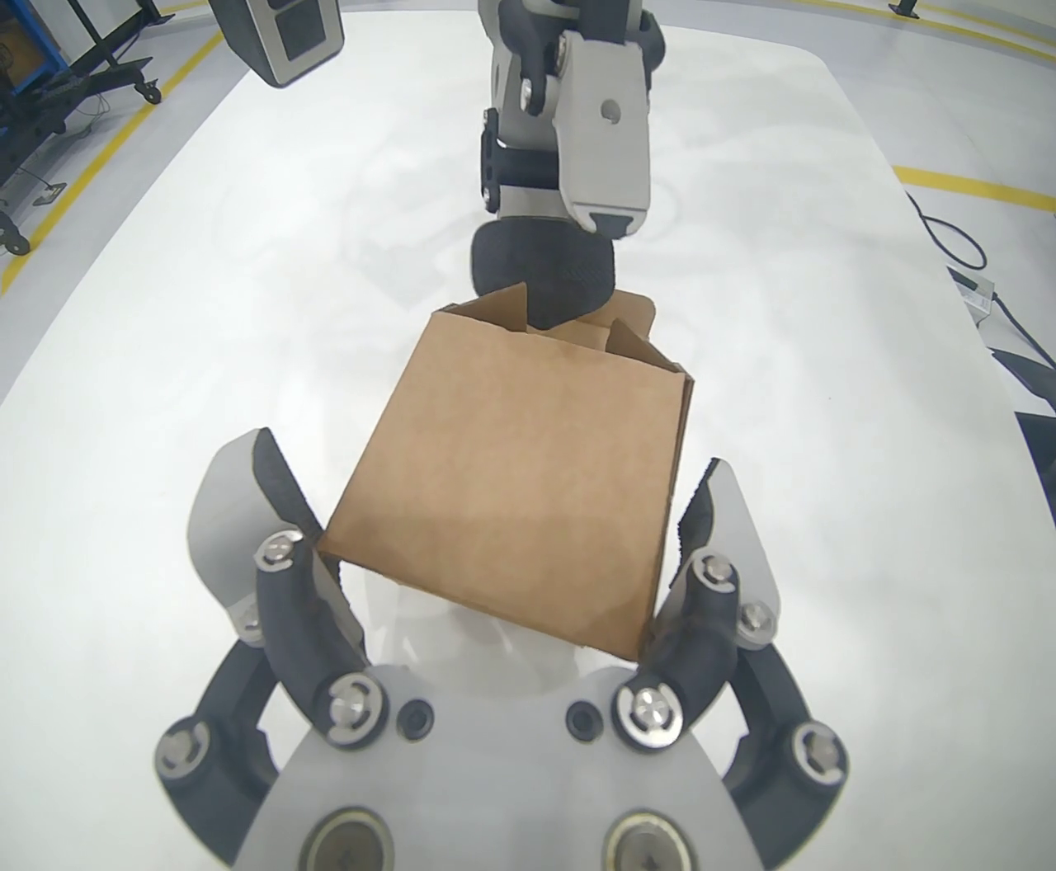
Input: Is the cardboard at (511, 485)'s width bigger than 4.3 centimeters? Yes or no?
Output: yes
